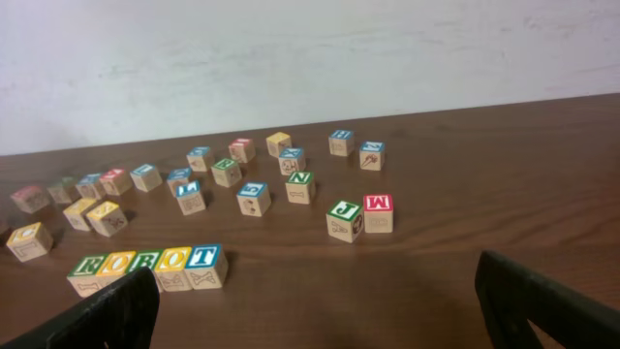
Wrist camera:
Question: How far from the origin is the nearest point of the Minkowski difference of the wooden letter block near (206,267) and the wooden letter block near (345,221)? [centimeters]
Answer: 11

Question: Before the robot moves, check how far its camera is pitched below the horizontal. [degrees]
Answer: 32

